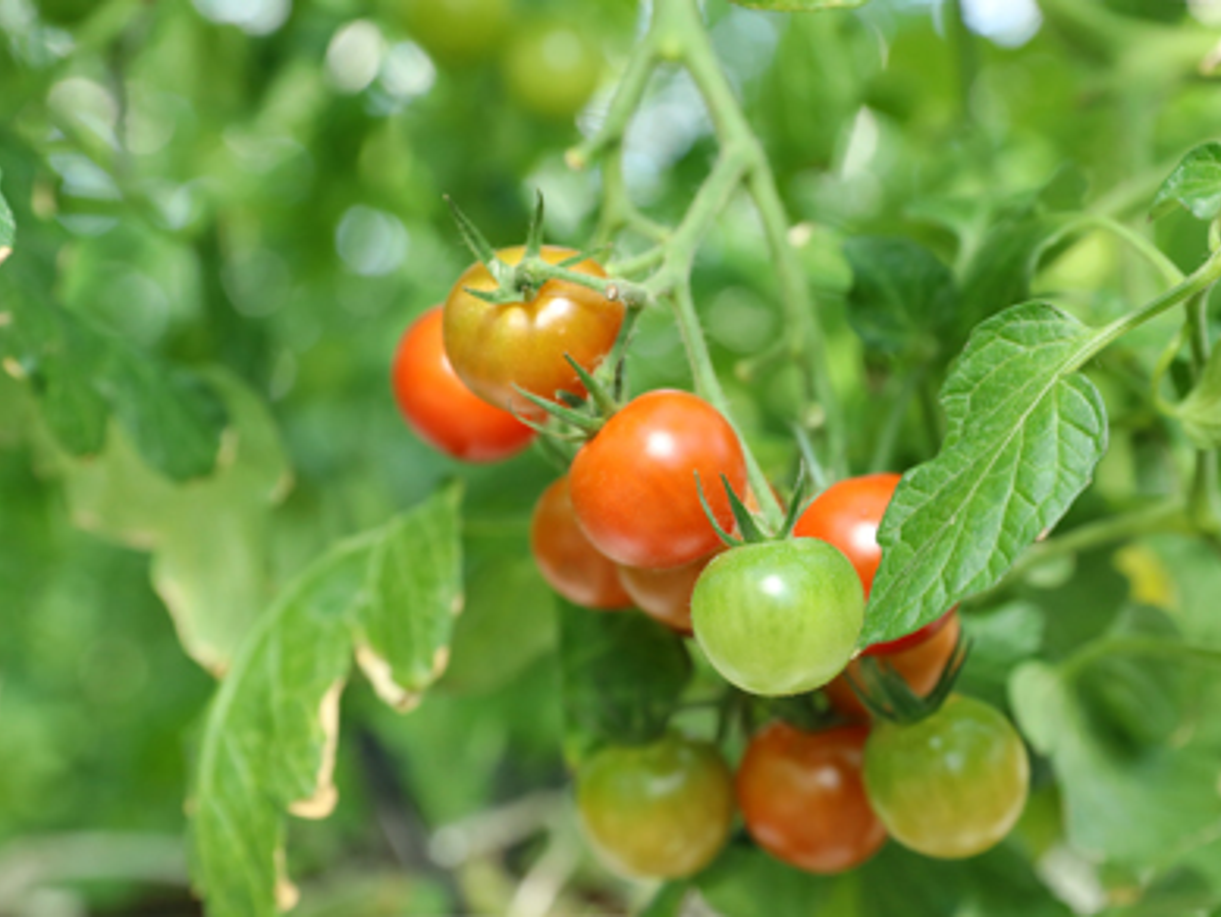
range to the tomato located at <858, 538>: 26.0cm.
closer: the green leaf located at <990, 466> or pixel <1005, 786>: The green leaf located at <990, 466>.
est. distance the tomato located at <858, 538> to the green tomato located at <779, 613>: 2.9cm.
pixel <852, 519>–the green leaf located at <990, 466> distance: 2.7cm.
